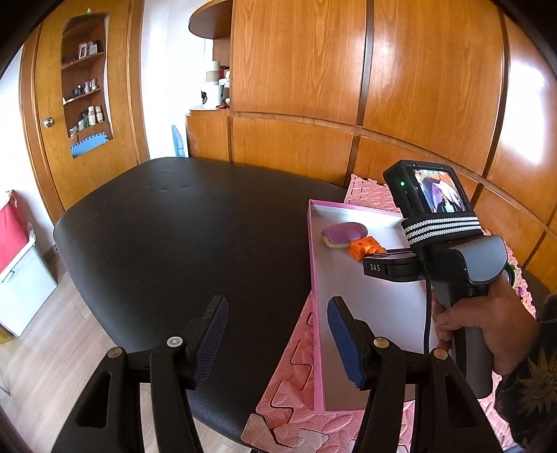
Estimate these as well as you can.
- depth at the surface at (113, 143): 46 inches.
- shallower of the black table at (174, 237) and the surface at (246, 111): The black table at (174, 237).
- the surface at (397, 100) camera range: 14 inches.
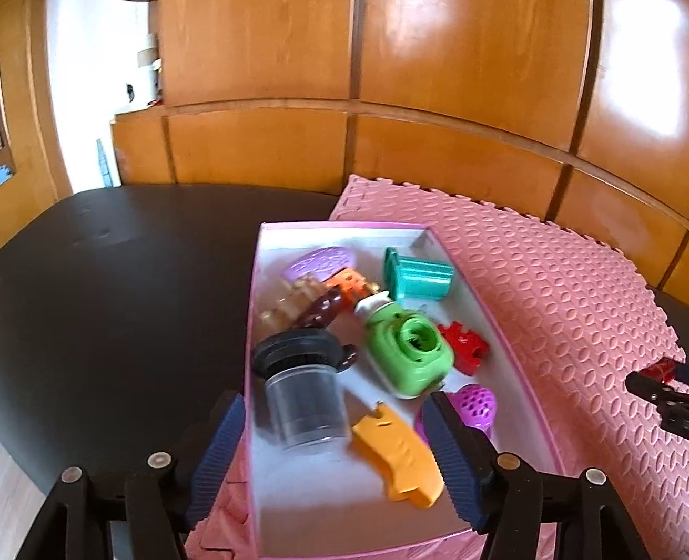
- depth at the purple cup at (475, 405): 7 inches.
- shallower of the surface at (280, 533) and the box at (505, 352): The surface at (280, 533).
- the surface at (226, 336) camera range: 11 inches.
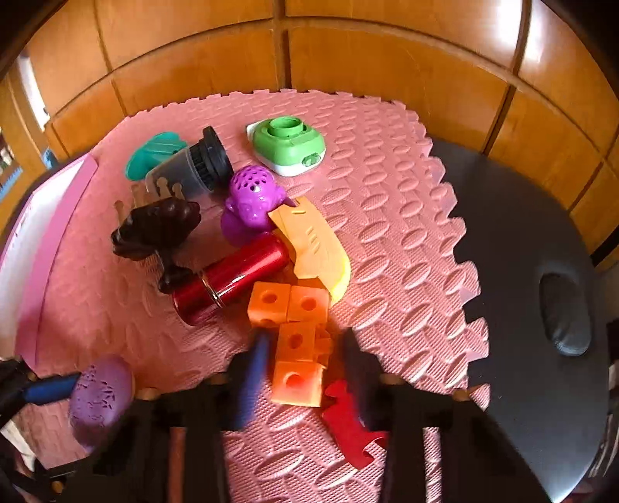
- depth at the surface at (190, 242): 6 inches.
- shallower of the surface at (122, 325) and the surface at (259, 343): The surface at (259, 343).
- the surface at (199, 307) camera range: 5 inches.
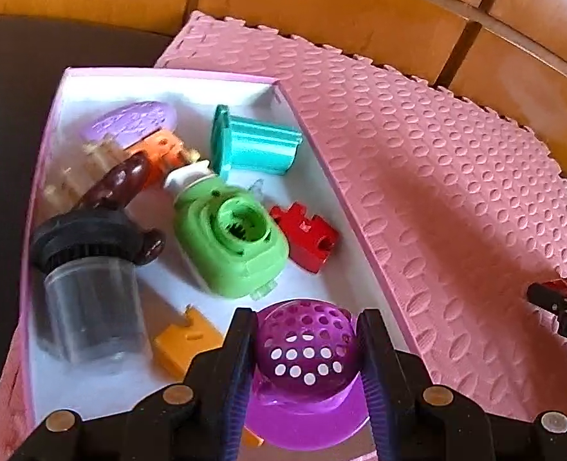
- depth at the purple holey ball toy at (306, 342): 4 inches.
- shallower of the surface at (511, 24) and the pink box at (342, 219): The pink box at (342, 219).
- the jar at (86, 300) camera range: 6 inches.
